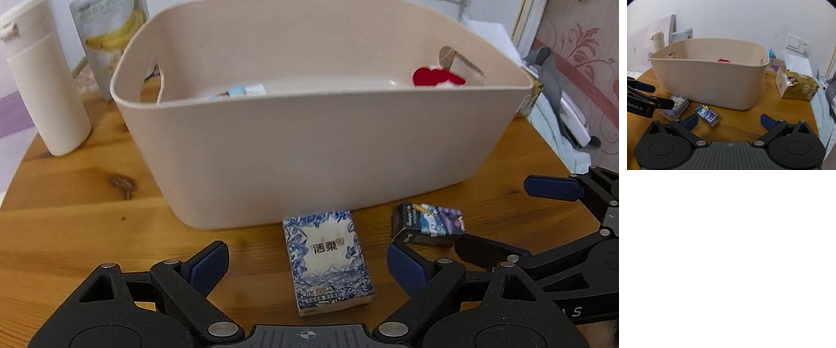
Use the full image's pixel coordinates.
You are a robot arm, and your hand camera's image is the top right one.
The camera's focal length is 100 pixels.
The distance from the camera to the small dark box at (707,113) is 18 centimeters.
